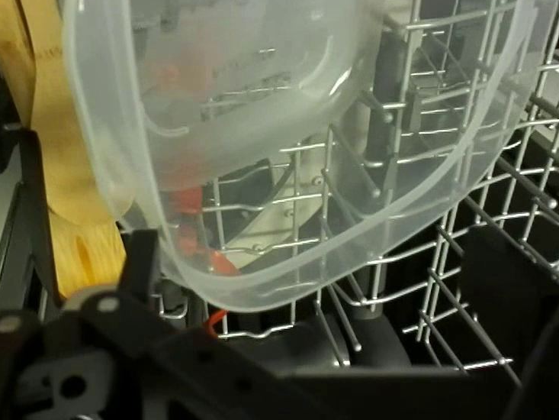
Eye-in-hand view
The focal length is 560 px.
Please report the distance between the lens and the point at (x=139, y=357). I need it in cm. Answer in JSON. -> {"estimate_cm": 9.4}
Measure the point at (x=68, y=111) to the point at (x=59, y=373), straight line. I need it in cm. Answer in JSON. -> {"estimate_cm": 22.5}
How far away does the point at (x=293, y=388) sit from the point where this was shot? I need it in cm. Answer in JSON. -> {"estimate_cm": 8.5}
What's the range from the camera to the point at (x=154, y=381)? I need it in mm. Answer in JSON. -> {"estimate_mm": 92}
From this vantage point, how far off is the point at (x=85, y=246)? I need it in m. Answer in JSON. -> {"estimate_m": 0.363}
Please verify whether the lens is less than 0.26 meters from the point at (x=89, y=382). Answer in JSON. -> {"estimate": true}
